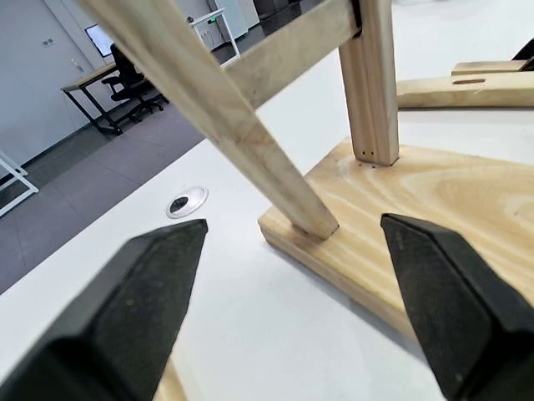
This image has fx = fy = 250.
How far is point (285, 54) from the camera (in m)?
0.14
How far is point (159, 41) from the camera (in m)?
0.10
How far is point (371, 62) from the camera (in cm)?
17.7
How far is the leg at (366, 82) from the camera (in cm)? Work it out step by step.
True size ≈ 3.6 cm
Edges: (345, 84), (394, 81)
Size in pixels = √((394 - 345)² + (84 - 81)²) = 49 px
Distance from the camera = focal length · true size / size in pixels = 250 · 3.6 / 49 = 18.4 cm
